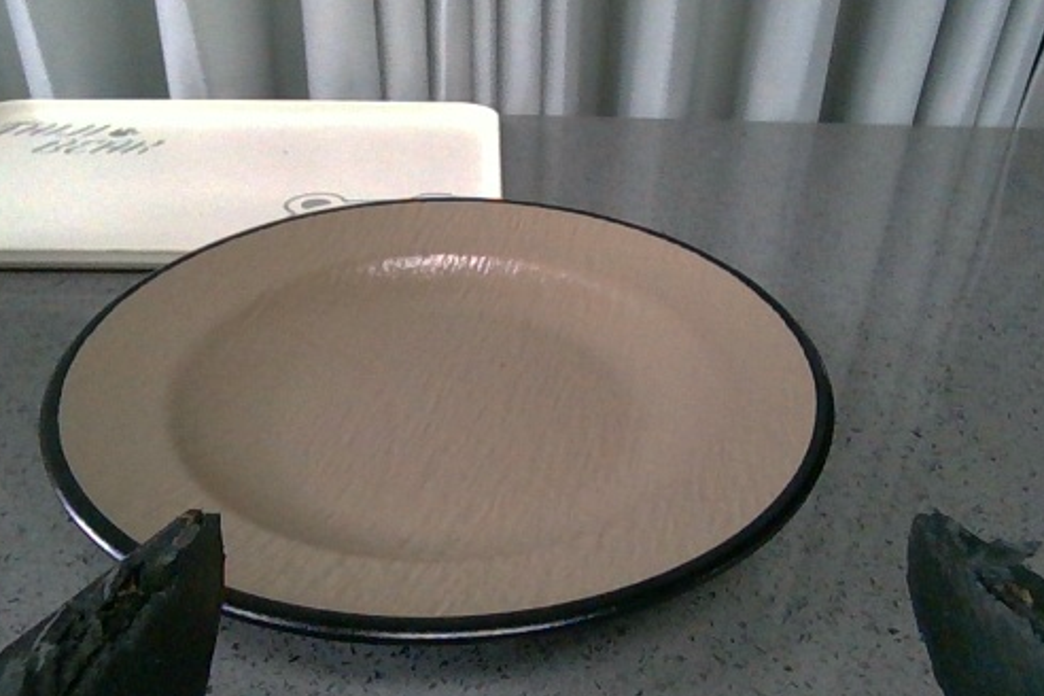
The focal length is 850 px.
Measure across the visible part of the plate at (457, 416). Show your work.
Physical size ≈ 20.5 cm
Edge pixels: (43, 420), (832, 420)
Size in pixels = 832 − 43 = 789 px
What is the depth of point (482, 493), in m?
0.248
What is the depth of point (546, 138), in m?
0.602
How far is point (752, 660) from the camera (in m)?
0.211
